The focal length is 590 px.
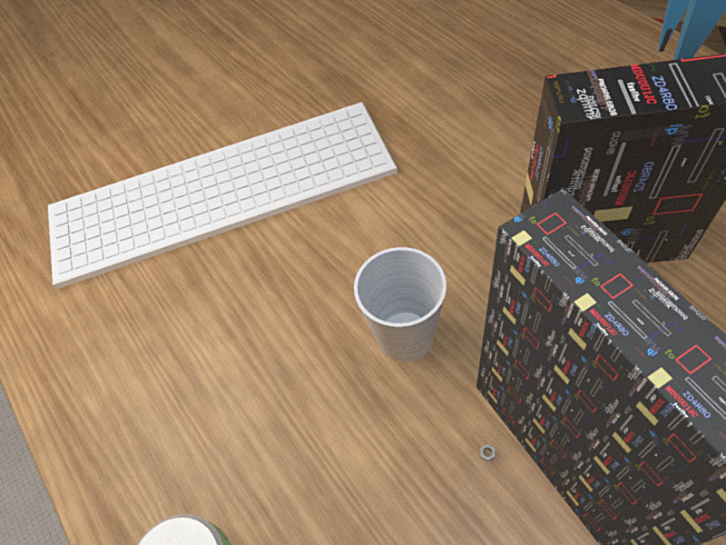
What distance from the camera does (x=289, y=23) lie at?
3.087ft

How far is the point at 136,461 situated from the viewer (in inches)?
23.13

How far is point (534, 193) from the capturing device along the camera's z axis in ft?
1.885

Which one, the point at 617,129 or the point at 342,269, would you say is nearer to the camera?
the point at 617,129

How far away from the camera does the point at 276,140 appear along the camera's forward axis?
30.74 inches

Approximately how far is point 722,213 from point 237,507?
23.77 inches

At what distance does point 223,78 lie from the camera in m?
0.886

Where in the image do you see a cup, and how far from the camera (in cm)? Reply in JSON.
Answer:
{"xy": [401, 300], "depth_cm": 62.2}

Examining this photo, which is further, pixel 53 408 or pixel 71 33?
pixel 71 33

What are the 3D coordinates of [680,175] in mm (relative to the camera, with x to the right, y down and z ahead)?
(279, -85, 523)

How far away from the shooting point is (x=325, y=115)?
2.624 feet

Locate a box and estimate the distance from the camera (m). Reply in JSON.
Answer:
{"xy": [636, 150], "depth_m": 0.493}

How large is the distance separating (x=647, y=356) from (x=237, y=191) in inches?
21.53

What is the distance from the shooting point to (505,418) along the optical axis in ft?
1.820

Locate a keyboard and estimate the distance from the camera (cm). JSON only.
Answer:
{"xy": [214, 193], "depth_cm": 74.2}

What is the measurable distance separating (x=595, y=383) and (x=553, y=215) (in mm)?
104

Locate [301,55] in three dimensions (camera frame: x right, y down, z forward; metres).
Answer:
(-0.092, -0.325, 0.894)

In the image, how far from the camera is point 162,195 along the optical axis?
75.0cm

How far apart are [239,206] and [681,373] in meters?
0.547

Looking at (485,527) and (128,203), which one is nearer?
(485,527)
